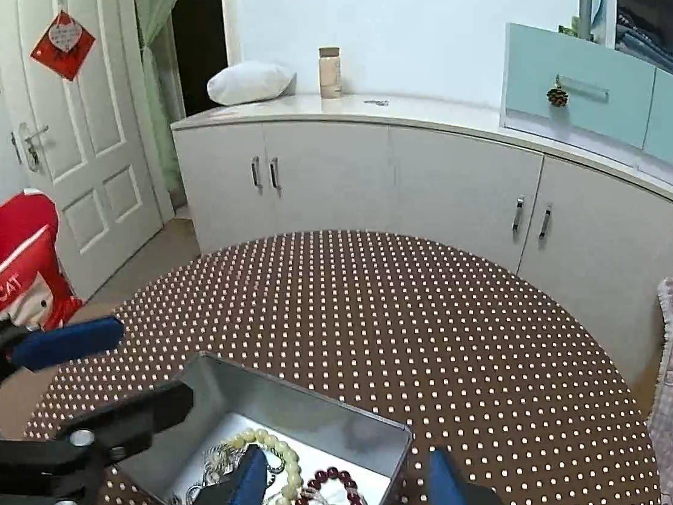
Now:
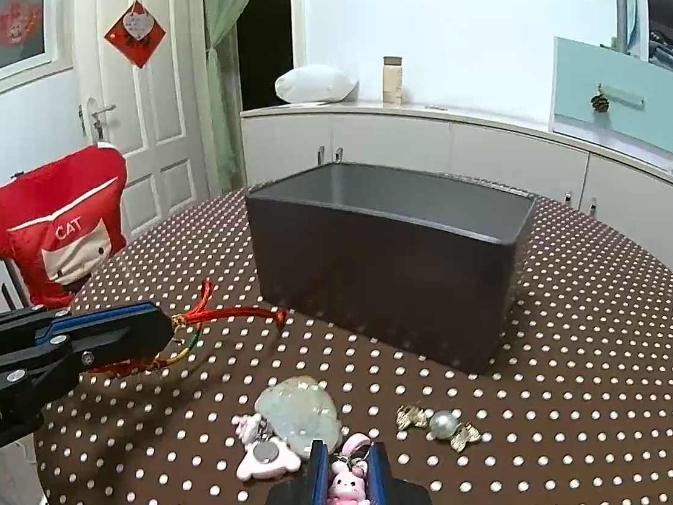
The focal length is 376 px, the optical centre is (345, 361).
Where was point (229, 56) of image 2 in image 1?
[165, 49]
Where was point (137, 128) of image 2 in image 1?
[74, 144]
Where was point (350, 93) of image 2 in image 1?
[287, 87]
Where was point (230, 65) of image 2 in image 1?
[167, 60]
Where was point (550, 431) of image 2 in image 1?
out of view
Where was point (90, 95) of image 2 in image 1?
[21, 120]
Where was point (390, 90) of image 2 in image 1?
[327, 84]
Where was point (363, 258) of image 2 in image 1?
out of view
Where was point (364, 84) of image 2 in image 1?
[302, 74]
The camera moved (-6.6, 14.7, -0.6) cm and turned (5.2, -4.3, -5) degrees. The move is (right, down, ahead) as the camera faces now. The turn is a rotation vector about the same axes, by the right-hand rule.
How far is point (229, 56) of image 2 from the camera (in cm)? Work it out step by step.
In image 1: (165, 49)
Lens distortion: too large to triangulate
Depth ≈ 176.2 cm
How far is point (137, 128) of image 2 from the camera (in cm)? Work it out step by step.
In image 1: (74, 144)
Lens distortion: too large to triangulate
Depth ≈ 141.7 cm
